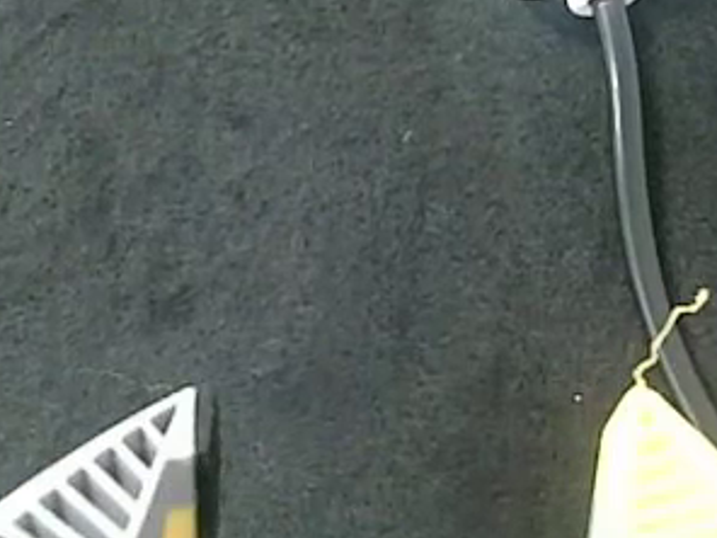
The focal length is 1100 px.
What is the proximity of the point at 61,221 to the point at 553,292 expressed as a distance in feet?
0.30

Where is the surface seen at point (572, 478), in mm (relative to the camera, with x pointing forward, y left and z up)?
(171, -32, -31)

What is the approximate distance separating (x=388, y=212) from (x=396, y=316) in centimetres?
1.9

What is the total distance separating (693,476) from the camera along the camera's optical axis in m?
0.12

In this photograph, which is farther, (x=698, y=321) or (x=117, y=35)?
(x=117, y=35)

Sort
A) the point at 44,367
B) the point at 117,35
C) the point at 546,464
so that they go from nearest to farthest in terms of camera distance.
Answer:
the point at 546,464 → the point at 44,367 → the point at 117,35

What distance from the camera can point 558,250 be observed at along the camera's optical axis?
0.18 m

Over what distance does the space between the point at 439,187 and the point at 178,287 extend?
49 mm

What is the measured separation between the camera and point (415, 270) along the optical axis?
0.19 metres

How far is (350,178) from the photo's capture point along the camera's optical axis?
0.20 meters

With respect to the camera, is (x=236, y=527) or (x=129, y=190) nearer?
(x=236, y=527)

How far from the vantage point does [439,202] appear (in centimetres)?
19.0

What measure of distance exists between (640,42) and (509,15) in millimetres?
23

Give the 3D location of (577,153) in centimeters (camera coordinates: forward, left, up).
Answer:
(18.9, -3.7, 1.9)

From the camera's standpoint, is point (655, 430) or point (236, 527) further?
point (236, 527)

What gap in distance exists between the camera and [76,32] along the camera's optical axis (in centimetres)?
21.8

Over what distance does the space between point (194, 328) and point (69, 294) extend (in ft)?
0.09

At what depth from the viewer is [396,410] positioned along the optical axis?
0.587 ft

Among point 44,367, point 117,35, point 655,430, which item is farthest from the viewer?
point 117,35

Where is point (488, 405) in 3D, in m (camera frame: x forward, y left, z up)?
(0.177, -0.020, -0.021)

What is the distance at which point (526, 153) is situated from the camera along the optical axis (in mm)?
191

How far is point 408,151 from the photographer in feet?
0.64
